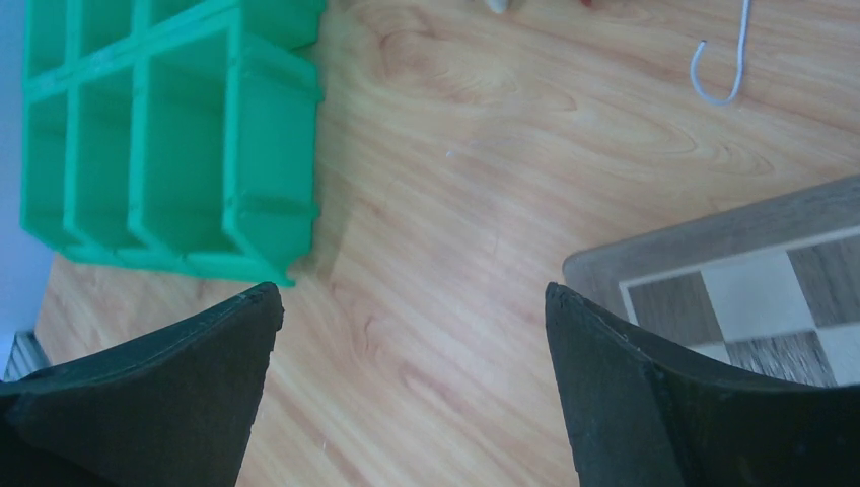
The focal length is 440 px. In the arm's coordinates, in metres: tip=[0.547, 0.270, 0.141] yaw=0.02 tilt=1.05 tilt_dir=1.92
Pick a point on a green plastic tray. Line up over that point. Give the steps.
Green plastic tray: at (171, 86)
Going straight down, the gripper lands at: (519, 285)
Offset right in the picture: about -0.257 m
Offset up in the picture: about 0.157 m
Picture right, in the arm's axes = (cos(yaw), sin(yaw)) = (cos(0.02), sin(0.02)) = (1.000, 0.020)
Picture up, in the arm's axes = (-sin(yaw), cos(yaw)) = (-0.020, 1.000)
Move = offset right * picture right + offset up * picture up = -0.257 * (1.000, 0.020) + 0.157 * (-0.020, 1.000) = (-0.260, 0.152) m
Target = tip + move = (0.547, 0.270) + (-0.260, 0.152) = (0.287, 0.422) m
Distance to move = sqrt((-0.260)^2 + 0.152^2) = 0.301 m
Already lined up (within 0.02 m)? 0.301 >= 0.02, so no
